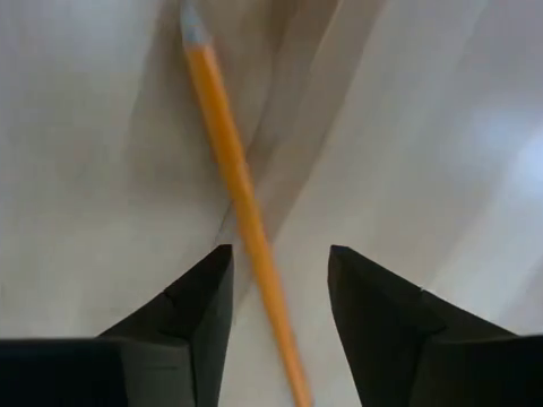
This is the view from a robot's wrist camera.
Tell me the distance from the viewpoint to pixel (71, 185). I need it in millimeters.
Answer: 107 mm
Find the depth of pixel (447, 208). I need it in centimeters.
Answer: 14.3 cm
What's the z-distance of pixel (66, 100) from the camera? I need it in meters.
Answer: 0.097 m
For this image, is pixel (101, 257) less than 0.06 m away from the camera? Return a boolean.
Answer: false
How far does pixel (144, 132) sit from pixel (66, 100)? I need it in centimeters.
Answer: 2.2 cm
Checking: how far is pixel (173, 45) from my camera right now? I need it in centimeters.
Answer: 9.7 cm
